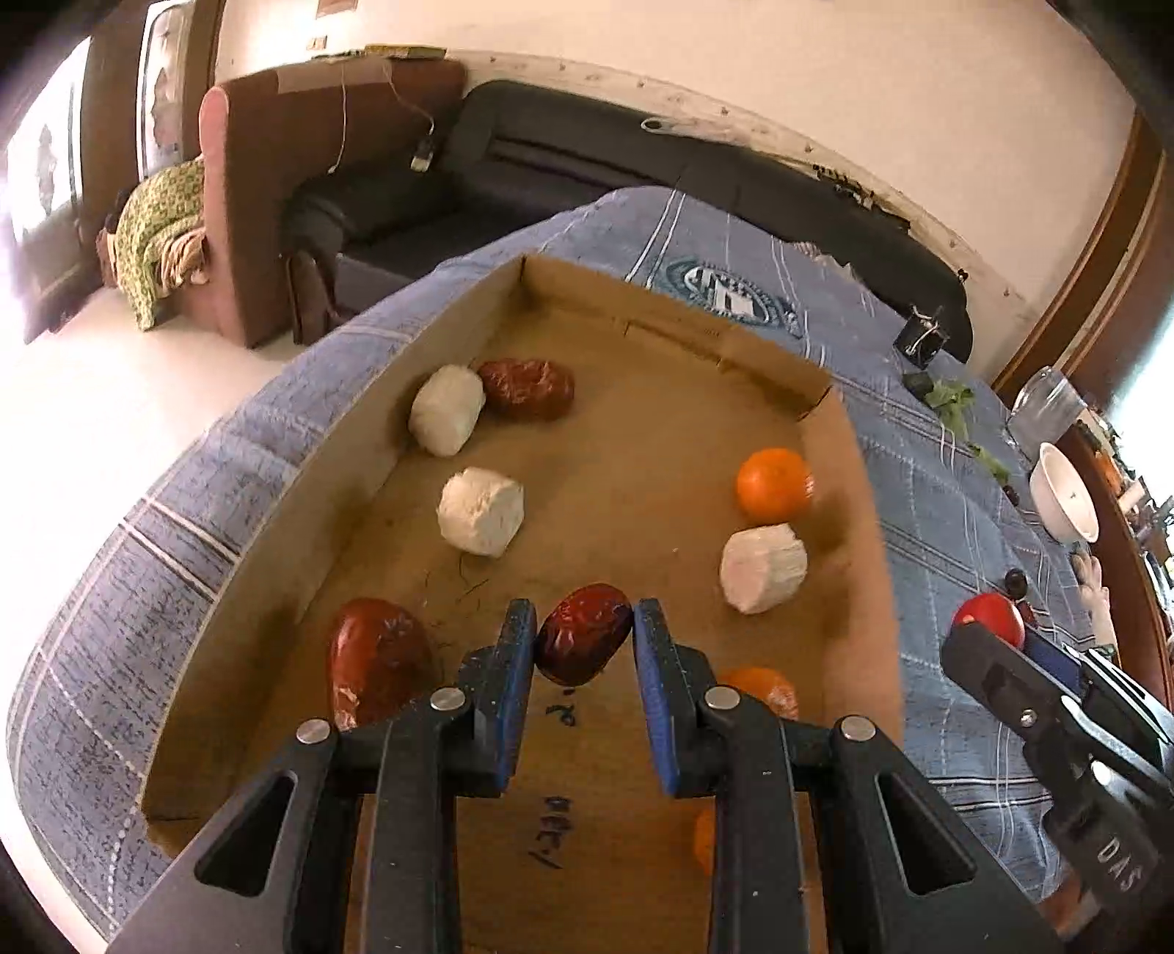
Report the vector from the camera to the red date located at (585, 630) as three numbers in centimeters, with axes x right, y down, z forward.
(0.0, 3.3, 10.8)
